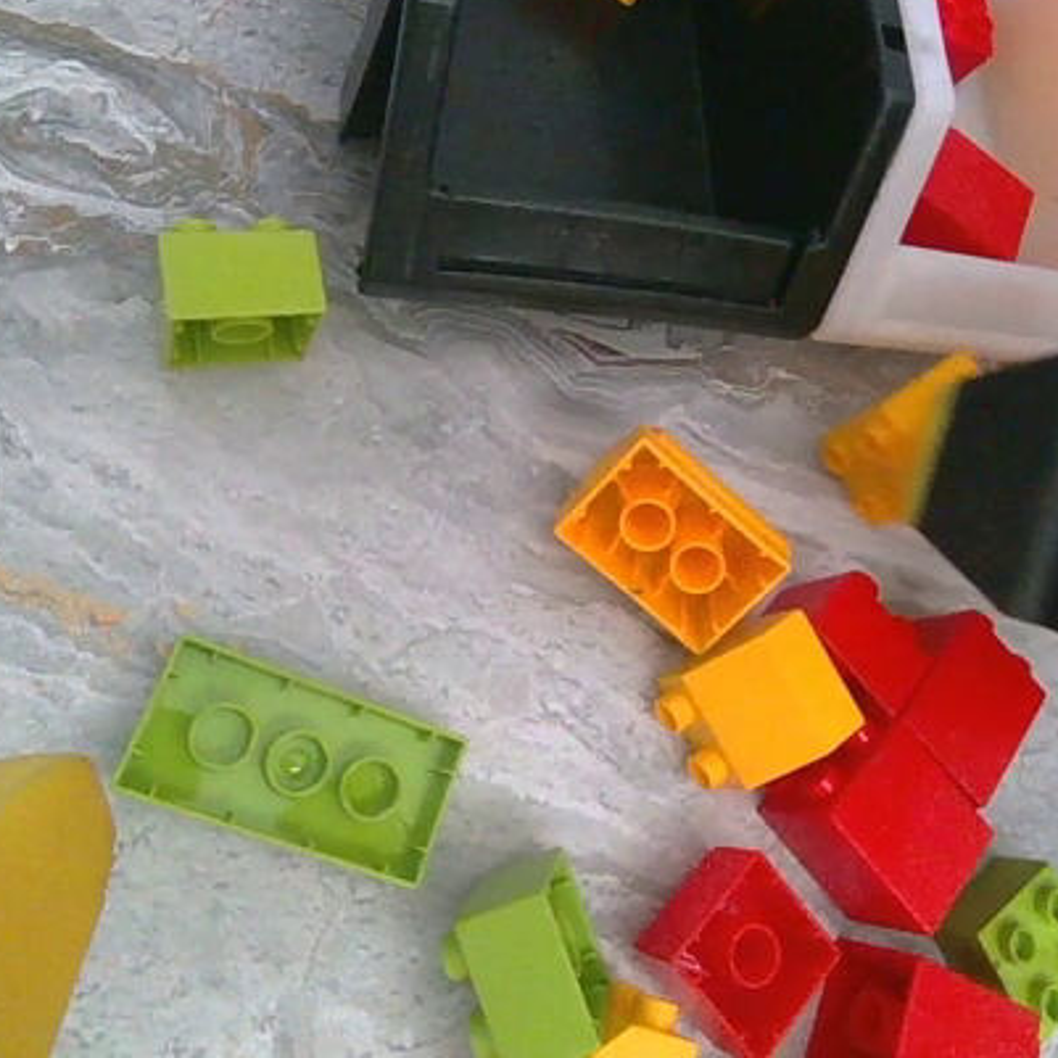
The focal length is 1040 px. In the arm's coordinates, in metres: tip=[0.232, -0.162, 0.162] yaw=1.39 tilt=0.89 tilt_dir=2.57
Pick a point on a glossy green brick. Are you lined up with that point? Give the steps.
Glossy green brick: at (254, 747)
Going straight down, the gripper lands at: (330, 811)
Error right in the picture ≈ -0.016 m
Error up in the picture ≈ 0.011 m
Picture right, in the arm's axes = (cos(yaw), sin(yaw)) = (cos(1.39), sin(1.39)) = (0.180, 0.984)
Picture up, in the arm's axes = (-sin(yaw), cos(yaw)) = (-0.984, 0.180)
Move = error right × picture right + error up × picture up = -0.016 × (0.180, 0.984) + 0.011 × (-0.984, 0.180) = (-0.014, -0.014) m
Target = tip + move = (0.232, -0.162) + (-0.014, -0.014) = (0.218, -0.176) m
Distance to move = √((-0.014)² + (-0.014)²) = 0.01980 m
Lined up (within 0.02 m)? 0.01980 < 0.02, so yes
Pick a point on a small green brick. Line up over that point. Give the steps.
Small green brick: at (241, 291)
Going straight down, the gripper lands at: (330, 811)
Error right in the picture ≈ -0.032 m
Error up in the picture ≈ 0.100 m
Picture right, in the arm's axes = (cos(yaw), sin(yaw)) = (cos(1.39), sin(1.39)) = (0.180, 0.984)
Picture up, in the arm's axes = (-sin(yaw), cos(yaw)) = (-0.984, 0.180)
Move = error right × picture right + error up × picture up = -0.032 × (0.180, 0.984) + 0.100 × (-0.984, 0.180) = (-0.104, -0.013) m
Target = tip + move = (0.232, -0.162) + (-0.104, -0.013) = (0.128, -0.175) m
Distance to move = √((-0.104)² + (-0.013)²) = 0.105 m
Lined up before moving (within 0.02 m)? 0.105 ≥ 0.02, so no
